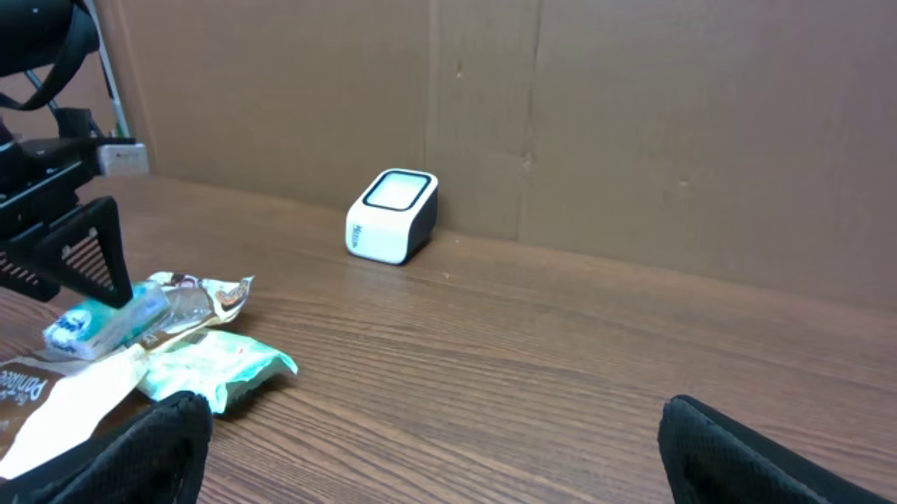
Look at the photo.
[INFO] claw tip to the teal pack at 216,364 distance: 0.310 meters
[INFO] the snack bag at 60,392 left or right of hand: left
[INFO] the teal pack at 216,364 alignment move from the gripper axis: 0.176 meters left, then 0.152 meters down
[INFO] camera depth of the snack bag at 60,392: 0.306 meters
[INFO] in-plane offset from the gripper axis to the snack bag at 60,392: 0.262 meters left, then 0.144 meters down
